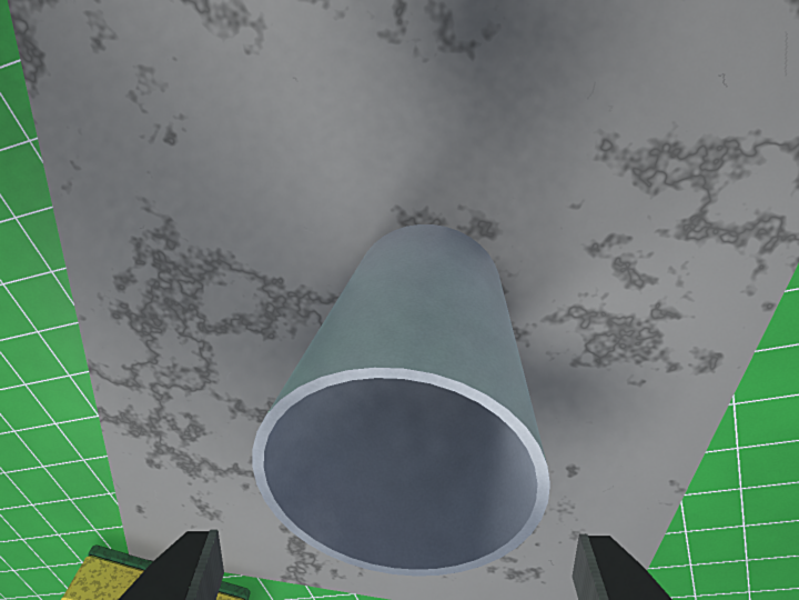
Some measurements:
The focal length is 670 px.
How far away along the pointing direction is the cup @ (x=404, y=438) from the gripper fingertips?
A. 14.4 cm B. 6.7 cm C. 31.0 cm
B
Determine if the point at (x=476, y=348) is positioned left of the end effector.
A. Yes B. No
B
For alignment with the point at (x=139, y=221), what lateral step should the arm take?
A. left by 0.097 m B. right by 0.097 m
A
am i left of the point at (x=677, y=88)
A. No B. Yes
B
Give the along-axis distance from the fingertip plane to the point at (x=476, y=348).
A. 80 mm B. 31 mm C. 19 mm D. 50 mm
B
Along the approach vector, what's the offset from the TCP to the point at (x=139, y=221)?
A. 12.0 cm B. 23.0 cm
A
